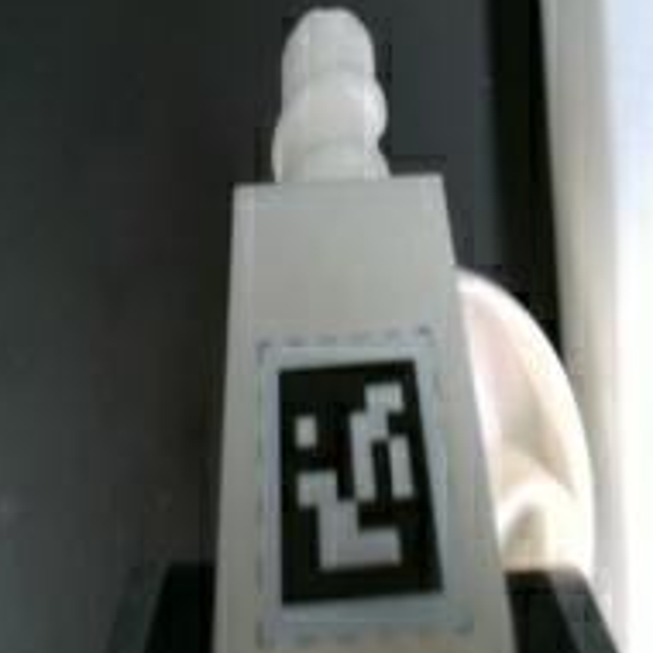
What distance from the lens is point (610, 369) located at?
0.163m

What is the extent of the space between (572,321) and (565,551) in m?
0.041

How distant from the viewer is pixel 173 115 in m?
0.160

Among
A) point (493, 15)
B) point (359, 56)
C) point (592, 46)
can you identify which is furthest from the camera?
point (493, 15)

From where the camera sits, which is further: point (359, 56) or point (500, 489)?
point (500, 489)

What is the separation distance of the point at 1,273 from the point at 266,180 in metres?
0.079

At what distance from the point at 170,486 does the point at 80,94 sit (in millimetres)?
72

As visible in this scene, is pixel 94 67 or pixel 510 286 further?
pixel 510 286

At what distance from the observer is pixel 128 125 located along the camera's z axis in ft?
0.519

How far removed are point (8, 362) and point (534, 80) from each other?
0.170 m

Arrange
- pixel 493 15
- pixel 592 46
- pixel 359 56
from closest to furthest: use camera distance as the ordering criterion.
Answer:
pixel 359 56, pixel 592 46, pixel 493 15

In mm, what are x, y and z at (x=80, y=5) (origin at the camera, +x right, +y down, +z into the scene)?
(-70, -51, 152)

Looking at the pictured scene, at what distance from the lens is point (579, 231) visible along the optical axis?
6.52 inches

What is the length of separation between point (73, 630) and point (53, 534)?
0.020 metres

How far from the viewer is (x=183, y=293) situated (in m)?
0.167

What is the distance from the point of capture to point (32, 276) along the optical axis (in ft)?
0.522

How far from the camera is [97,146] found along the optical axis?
6.20 inches

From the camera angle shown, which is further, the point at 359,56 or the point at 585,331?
the point at 585,331

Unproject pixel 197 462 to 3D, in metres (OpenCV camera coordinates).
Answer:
(-0.041, 0.025, 0.174)

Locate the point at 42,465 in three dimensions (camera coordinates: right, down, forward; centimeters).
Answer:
(-8.7, 2.4, 16.6)

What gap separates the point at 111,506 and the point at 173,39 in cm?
8.4

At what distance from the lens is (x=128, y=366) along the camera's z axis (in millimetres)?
167

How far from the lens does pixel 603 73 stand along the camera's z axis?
0.488ft
